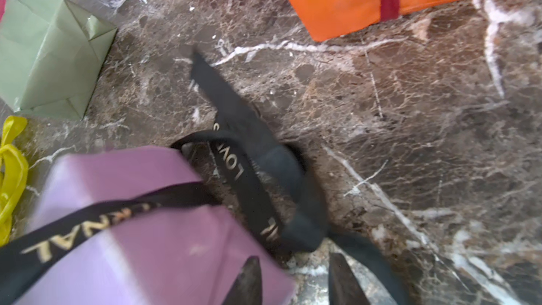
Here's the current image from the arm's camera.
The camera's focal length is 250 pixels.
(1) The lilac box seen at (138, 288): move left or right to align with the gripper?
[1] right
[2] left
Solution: [1]
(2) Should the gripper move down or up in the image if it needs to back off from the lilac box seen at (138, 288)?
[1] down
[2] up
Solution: [2]
